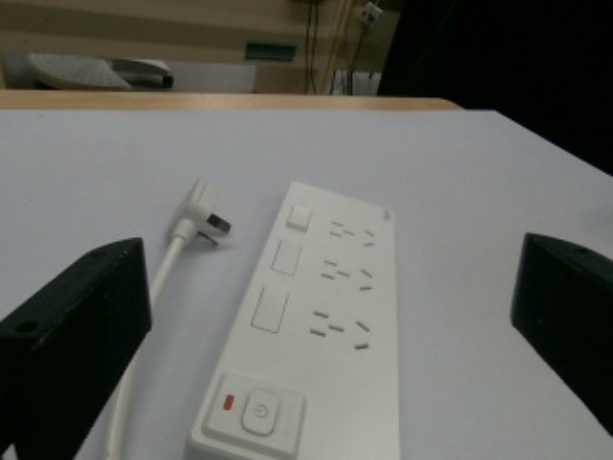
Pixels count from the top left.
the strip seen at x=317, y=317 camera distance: 220 millimetres
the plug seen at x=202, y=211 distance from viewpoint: 256 millimetres
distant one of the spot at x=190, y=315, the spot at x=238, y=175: the spot at x=238, y=175
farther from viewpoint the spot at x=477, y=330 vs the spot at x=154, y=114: the spot at x=154, y=114
